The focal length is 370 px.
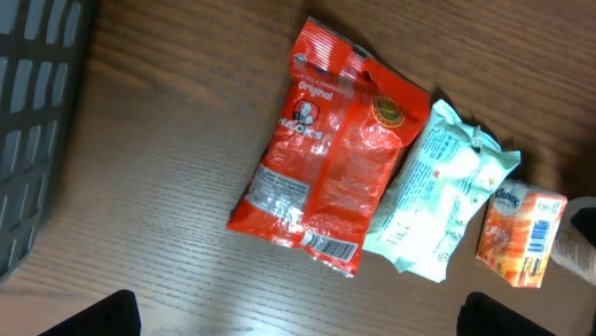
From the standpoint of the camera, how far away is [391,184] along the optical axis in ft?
0.965

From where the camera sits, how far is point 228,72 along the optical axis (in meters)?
0.281

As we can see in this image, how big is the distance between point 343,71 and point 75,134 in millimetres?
205

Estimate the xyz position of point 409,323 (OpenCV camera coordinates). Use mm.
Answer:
(102, 143, 335)

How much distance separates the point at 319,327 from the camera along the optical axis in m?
0.328

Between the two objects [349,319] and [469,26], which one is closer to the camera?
[469,26]

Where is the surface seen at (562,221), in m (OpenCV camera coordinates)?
(0.221, 0.045, 0.309)

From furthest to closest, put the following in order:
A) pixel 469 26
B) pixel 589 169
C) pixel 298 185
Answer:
1. pixel 589 169
2. pixel 469 26
3. pixel 298 185

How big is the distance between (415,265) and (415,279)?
0.036m

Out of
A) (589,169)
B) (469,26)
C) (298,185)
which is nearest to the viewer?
(298,185)

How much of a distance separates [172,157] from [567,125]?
0.326m

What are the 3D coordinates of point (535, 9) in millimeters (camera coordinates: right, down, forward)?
(185, -123, 292)

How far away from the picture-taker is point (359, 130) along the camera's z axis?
26.3 centimetres

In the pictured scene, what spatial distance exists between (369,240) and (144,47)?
0.738 feet

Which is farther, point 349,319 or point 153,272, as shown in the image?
point 349,319

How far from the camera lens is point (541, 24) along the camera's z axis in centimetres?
29.4

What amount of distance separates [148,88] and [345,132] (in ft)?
0.490

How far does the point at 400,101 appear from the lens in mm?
277

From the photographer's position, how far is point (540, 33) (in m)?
0.296

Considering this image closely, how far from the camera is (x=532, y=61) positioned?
0.299m

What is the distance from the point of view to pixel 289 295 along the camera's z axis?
0.319 meters

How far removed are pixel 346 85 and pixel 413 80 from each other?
6.5 centimetres

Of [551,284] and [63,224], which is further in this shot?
[551,284]
